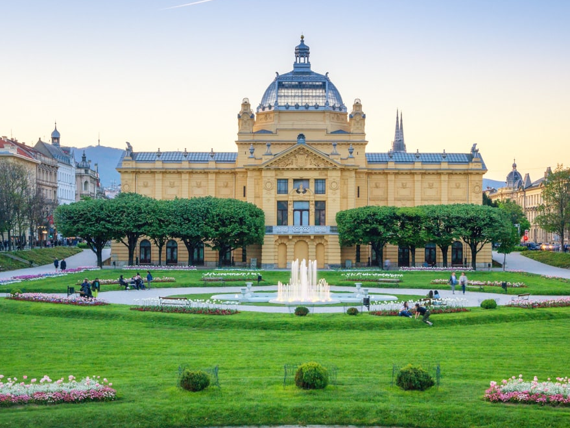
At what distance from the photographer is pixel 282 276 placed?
68277 millimetres

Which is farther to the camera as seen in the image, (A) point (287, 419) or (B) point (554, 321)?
(B) point (554, 321)

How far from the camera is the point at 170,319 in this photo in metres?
37.5

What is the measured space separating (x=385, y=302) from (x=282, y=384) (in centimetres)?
2114

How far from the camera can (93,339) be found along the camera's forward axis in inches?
1270

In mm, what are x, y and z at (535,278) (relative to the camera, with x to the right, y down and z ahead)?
(22755, 5824, 66504)

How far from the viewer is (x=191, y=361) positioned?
2712 centimetres

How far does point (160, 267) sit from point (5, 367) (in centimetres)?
5245

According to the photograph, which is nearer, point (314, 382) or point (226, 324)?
point (314, 382)

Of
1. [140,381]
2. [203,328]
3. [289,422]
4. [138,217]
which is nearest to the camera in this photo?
[289,422]

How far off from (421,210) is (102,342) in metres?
53.2

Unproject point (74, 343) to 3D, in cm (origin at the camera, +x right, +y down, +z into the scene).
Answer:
(-886, 544, 3118)

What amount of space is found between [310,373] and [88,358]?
33.0 feet

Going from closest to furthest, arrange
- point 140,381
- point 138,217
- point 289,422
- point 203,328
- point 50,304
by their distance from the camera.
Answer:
point 289,422, point 140,381, point 203,328, point 50,304, point 138,217

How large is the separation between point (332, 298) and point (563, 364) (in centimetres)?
2375

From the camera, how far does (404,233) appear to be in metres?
79.0

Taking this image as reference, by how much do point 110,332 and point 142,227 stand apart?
148 feet

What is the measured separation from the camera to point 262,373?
24954 millimetres

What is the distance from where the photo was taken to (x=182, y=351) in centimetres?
2933

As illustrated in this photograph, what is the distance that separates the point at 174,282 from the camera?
5912cm

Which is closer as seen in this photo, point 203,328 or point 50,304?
point 203,328

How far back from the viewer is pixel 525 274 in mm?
70997

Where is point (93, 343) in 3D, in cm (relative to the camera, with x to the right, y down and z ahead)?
(-803, 545, 3106)
